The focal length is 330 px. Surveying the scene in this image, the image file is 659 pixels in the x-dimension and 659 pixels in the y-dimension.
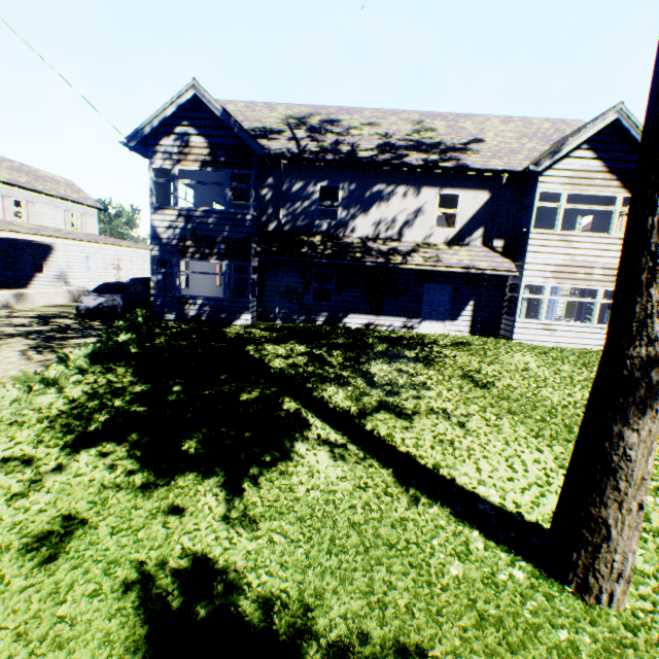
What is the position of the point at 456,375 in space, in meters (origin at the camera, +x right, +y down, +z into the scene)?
(3.68, 1.33, 9.54)

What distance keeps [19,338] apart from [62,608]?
11.2 meters

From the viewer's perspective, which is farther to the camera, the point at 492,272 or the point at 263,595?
the point at 492,272

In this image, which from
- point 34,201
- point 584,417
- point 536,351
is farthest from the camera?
point 34,201

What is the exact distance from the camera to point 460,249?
45.2 feet

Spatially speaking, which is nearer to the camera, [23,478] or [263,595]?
[263,595]

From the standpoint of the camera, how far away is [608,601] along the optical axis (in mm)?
3658

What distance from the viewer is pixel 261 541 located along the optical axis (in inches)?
165

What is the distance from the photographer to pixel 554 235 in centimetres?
1279

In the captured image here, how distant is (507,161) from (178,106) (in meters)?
13.1

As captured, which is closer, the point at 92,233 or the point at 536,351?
the point at 536,351

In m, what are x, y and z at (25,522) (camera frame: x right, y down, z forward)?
(-3.79, 2.40, 4.10)

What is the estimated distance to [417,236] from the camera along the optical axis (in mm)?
14086

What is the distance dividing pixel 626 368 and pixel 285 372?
7.04m

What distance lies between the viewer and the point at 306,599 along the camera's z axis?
3.57 metres

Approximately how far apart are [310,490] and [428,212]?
12389mm

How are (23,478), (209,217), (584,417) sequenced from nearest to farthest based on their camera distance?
(584,417) → (23,478) → (209,217)

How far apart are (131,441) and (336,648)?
178 inches

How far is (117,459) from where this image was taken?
523 centimetres

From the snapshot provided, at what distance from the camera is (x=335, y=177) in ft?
45.3

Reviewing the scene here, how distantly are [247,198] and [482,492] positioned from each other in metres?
23.3

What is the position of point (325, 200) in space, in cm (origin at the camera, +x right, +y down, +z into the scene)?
(-25, -907, 2312)

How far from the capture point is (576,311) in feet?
52.2
